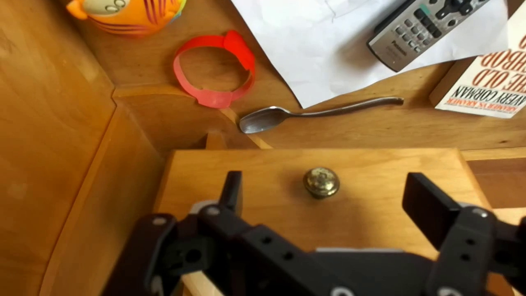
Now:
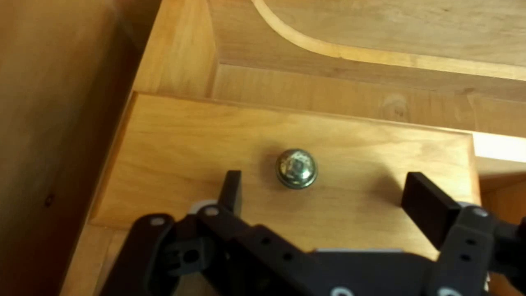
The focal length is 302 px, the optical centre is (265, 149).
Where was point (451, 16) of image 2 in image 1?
[393, 131]
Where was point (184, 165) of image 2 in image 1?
hidden
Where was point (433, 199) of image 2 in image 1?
on the gripper
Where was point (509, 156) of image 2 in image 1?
hidden
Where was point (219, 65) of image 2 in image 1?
hidden
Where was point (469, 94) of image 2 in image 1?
hidden
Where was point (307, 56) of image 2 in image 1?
hidden
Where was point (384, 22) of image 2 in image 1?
[350, 141]
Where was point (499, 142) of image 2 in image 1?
hidden
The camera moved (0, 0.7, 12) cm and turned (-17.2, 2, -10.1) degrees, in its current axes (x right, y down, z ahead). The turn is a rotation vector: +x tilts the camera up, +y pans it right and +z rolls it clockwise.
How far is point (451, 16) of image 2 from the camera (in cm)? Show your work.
In image 1: (393, 131)
Lens distortion: small
With the camera's turn undone = (393, 131) rotated by (17.2, -2, 10.1) degrees = (397, 61)
Parallax in x = 397 − 451 = -54 px
Pixels from centre = 397 − 265 = 132 px
Depth = (focal length × move right − pixels from centre × move ahead) / parallax = (302 × 0 − 132 × 12) / (-54) = (0 − 1584) / (-54) = -1584 / (-54) = 29.3 cm
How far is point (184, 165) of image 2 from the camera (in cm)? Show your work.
In image 1: hidden, so can't triangulate
Estimated depth ≈ 17.3 cm
